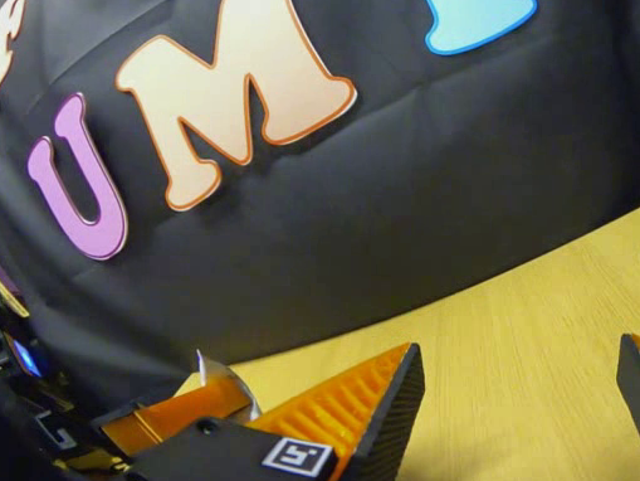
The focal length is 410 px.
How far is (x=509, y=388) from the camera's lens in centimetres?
33.1

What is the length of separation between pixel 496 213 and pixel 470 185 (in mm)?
57

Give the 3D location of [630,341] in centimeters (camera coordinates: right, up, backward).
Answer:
(10.5, -4.8, -11.1)

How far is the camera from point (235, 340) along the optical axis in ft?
2.462

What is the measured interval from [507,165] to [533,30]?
0.217 m

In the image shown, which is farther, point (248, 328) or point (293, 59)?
point (248, 328)

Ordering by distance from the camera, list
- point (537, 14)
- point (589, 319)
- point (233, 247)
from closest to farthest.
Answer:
point (589, 319) → point (537, 14) → point (233, 247)

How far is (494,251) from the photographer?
535mm

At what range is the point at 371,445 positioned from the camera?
0.312 ft

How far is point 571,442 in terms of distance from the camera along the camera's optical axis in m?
0.232

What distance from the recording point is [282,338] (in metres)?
0.713

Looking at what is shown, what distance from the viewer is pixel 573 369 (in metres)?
0.294

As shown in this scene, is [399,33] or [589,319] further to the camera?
[399,33]

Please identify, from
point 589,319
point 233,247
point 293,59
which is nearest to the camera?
point 589,319

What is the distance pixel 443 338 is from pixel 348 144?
1.035 ft

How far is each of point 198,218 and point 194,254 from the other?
0.075m

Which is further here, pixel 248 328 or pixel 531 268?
pixel 248 328

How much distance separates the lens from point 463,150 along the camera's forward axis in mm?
495

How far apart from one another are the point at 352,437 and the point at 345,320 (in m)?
0.565

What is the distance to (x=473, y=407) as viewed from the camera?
1.125 ft

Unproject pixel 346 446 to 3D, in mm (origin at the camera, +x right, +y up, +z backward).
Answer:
(0, -60, -95)

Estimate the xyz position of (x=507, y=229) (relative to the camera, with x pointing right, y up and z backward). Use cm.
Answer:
(25.8, 1.4, -51.8)

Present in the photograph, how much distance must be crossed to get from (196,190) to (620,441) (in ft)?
2.128
